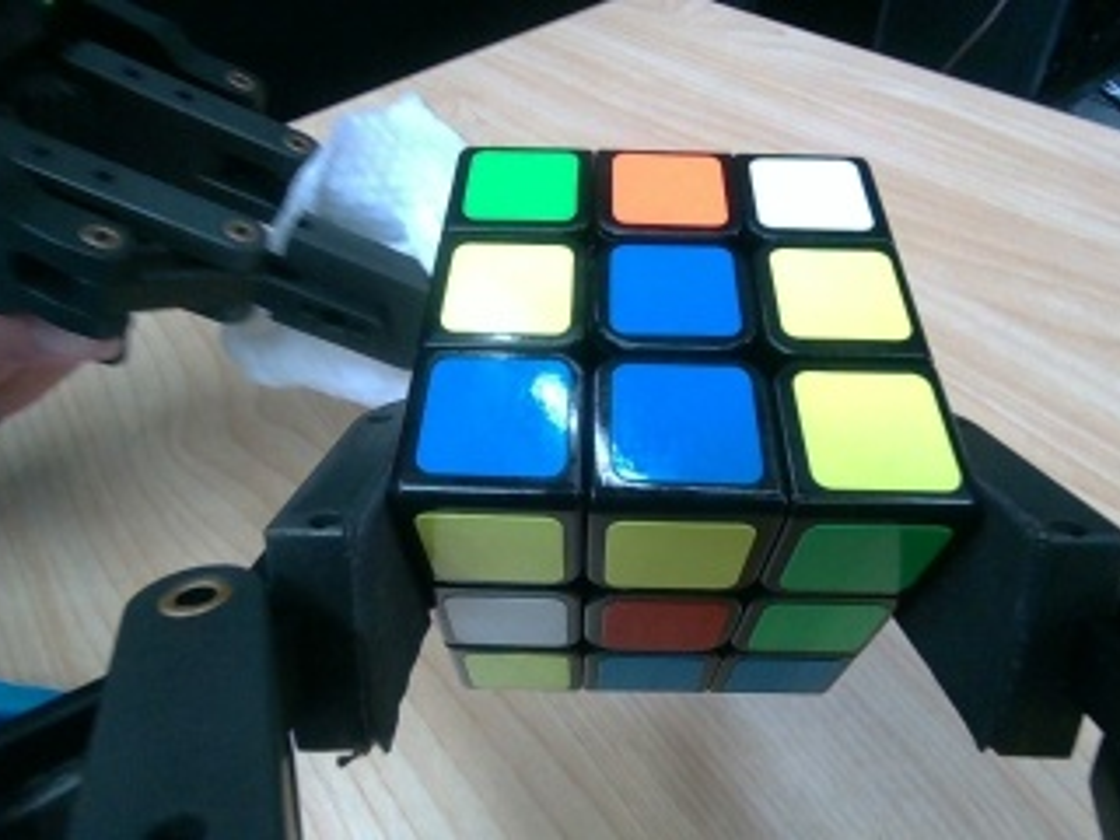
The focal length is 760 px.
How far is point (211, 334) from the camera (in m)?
0.28
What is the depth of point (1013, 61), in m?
1.20
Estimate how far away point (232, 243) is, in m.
0.13
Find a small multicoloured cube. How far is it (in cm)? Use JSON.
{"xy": [680, 491], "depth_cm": 6.3}
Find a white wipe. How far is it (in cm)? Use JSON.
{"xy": [372, 183], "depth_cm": 14.8}
